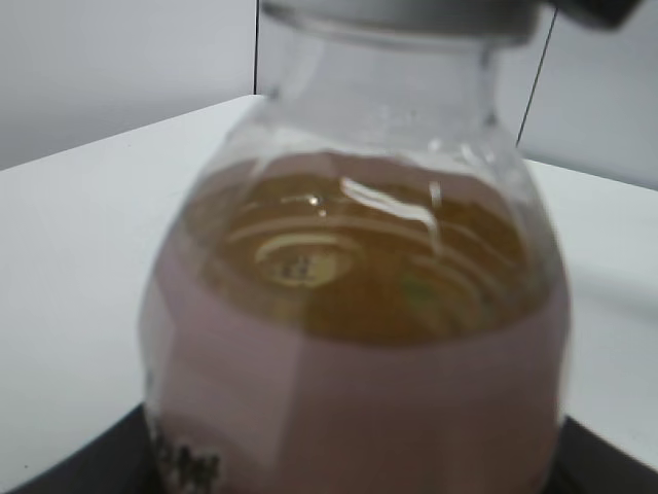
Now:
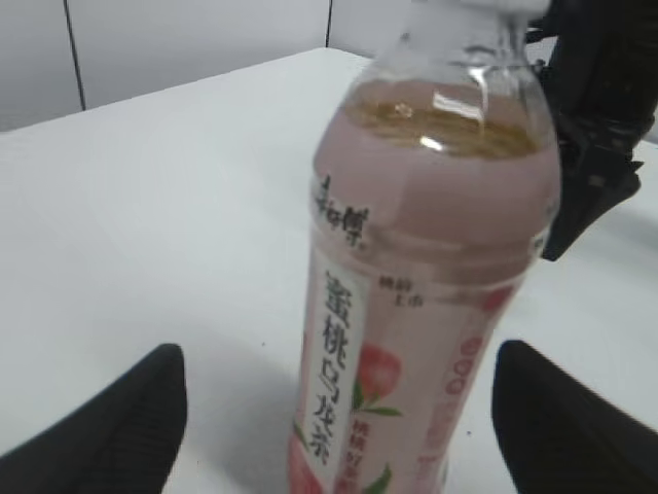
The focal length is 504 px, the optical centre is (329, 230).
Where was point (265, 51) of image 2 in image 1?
[186, 100]
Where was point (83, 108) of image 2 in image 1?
out of view
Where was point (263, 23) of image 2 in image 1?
[182, 70]
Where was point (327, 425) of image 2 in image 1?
out of view
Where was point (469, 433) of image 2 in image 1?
out of view
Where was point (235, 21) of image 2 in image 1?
[150, 69]
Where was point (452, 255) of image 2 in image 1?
out of view
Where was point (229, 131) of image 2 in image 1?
[138, 193]
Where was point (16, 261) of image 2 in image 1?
out of view
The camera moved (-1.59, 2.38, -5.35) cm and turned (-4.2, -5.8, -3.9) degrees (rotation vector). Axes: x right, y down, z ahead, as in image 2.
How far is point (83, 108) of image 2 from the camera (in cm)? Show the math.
In image 1: out of view, so can't triangulate
Depth by eye ≈ 58.9 cm
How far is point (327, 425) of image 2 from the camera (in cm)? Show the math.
In image 1: out of view, so can't triangulate
Depth by eye ≈ 15.8 cm
